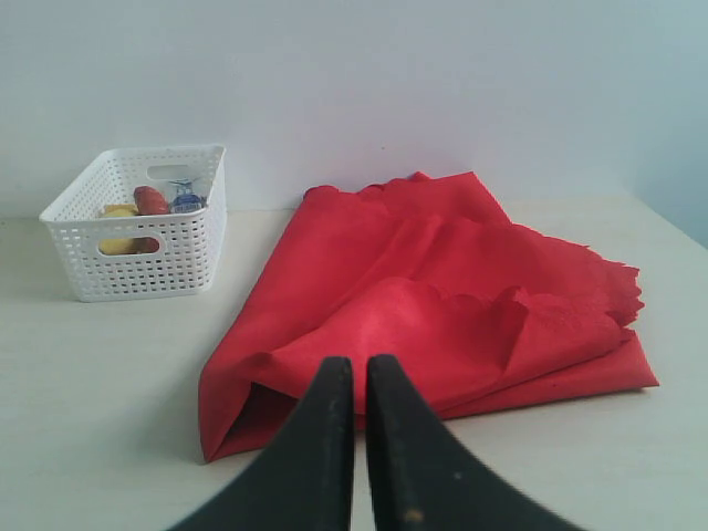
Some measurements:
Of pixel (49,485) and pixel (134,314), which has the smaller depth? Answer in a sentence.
The nearer one is pixel (49,485).
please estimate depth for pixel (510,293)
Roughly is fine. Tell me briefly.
Looks like 40cm.
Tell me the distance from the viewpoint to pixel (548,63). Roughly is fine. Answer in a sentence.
It's about 63cm away.
